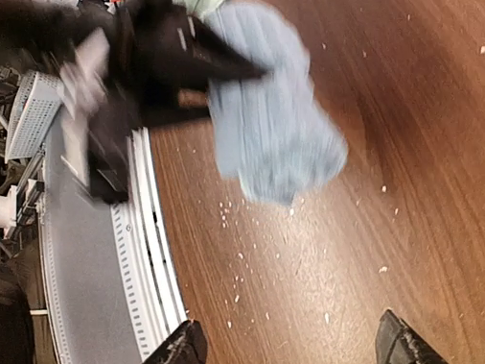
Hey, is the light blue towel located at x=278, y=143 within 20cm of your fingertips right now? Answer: Yes.
